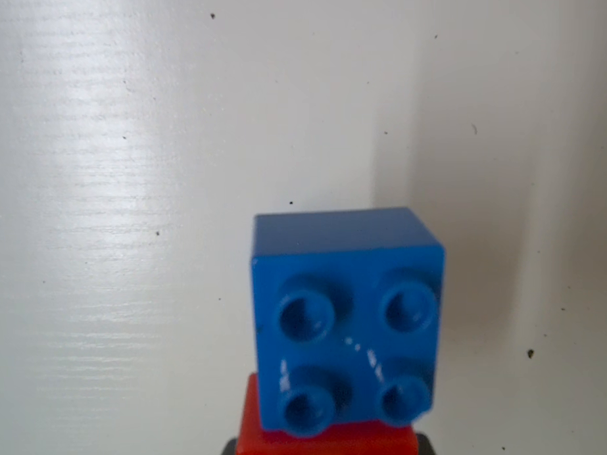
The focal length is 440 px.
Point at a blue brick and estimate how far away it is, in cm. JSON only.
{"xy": [346, 269], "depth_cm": 7.2}
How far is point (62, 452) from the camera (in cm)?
20.5
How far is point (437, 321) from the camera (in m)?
0.07
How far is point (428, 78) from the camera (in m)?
0.16
